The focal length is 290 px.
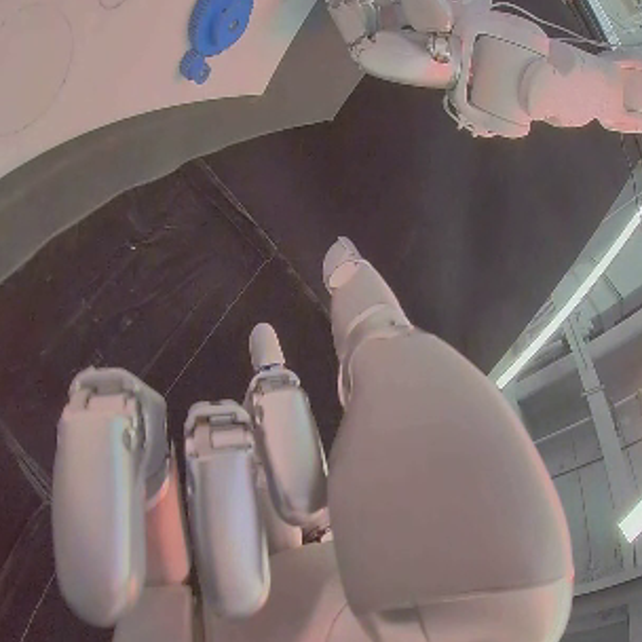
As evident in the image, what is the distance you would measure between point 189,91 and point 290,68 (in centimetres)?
20.1

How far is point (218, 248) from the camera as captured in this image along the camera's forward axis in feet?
2.872

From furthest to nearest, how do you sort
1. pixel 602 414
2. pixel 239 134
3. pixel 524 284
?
pixel 602 414
pixel 524 284
pixel 239 134

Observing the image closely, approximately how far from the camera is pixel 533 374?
234.3 cm

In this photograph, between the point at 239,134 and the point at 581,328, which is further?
the point at 581,328

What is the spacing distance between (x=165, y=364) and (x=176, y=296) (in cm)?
15.5

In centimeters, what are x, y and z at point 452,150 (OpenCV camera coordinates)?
(39.4, -43.4, 77.7)

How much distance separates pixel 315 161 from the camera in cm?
87.1

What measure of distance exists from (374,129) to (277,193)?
0.356 m

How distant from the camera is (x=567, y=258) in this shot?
850 mm

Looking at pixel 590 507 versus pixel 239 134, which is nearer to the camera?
pixel 239 134

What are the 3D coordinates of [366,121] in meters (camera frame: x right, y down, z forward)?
(0.125, -0.481, 0.782)

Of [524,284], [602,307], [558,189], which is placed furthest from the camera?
[602,307]

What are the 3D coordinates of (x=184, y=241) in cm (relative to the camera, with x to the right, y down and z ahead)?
(-40.4, -19.5, 79.7)

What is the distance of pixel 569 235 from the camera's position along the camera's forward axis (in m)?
0.806

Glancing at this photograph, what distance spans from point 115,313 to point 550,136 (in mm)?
1315

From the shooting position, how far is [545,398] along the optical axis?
2.200 meters

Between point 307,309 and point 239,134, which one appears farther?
point 307,309

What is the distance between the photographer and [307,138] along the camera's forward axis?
83.6 cm

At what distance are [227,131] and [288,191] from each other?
593mm

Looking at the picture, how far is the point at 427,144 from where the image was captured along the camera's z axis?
78.4 centimetres

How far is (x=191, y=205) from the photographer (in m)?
0.836

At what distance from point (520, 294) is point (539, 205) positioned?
0.997ft
